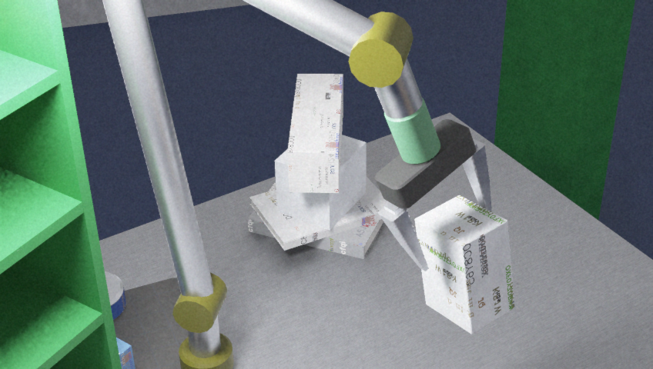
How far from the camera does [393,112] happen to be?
3.498ft

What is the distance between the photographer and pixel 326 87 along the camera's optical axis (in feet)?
5.23

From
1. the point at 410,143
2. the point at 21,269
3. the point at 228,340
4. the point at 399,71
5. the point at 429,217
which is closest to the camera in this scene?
the point at 399,71

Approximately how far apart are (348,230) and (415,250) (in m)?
0.46

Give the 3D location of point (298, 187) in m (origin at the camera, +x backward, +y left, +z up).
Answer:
(-1.491, 0.039, -0.004)

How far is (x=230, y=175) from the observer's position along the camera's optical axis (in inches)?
116.84

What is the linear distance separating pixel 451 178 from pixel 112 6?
78.6 centimetres

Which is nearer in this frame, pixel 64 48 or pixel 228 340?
pixel 64 48

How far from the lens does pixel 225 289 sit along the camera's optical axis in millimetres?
1354

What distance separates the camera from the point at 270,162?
301.6cm

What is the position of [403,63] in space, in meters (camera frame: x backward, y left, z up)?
(-1.013, -0.071, 0.113)

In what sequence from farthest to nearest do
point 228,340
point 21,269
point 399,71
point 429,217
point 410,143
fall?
point 228,340
point 21,269
point 429,217
point 410,143
point 399,71

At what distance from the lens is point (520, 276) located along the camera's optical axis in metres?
1.55

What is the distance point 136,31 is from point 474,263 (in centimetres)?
43.1

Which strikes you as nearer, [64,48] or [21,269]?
[64,48]

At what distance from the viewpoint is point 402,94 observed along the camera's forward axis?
1.05 metres

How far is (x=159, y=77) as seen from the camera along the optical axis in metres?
1.16

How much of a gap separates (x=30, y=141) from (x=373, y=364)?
0.54m

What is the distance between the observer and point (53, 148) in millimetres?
1126

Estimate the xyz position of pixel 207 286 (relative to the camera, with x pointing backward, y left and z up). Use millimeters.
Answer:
(-1315, 144, -123)

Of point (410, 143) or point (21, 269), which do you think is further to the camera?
point (21, 269)

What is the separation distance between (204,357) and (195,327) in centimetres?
6.1

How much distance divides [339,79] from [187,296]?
0.46m
